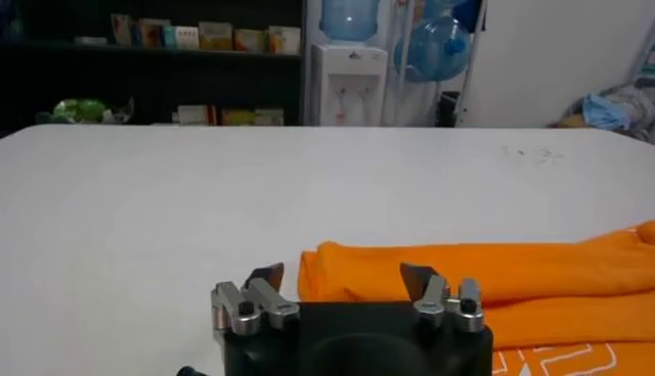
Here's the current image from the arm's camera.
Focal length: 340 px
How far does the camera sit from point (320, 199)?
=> 16.0 in
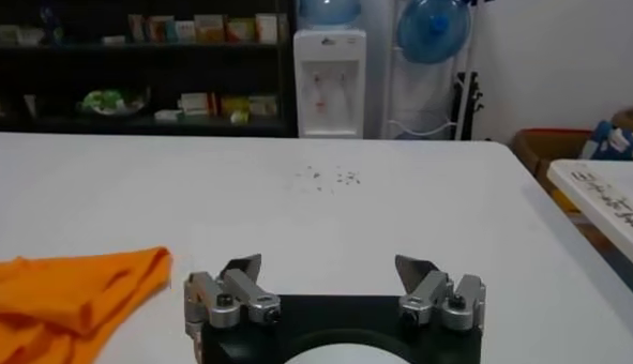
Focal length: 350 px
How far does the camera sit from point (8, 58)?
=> 75.9 in
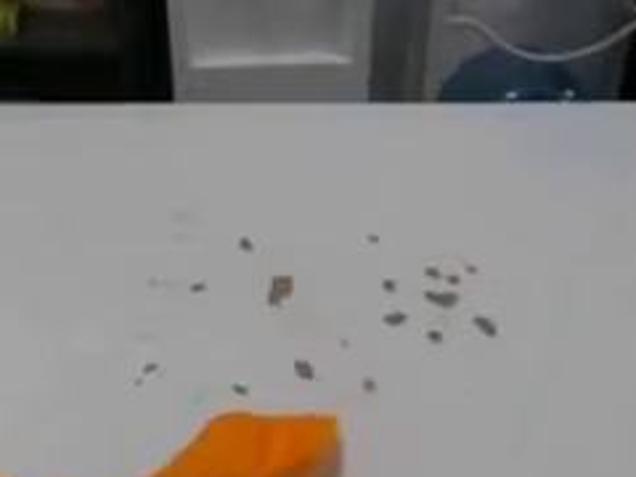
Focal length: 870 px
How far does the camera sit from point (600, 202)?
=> 14.1 in
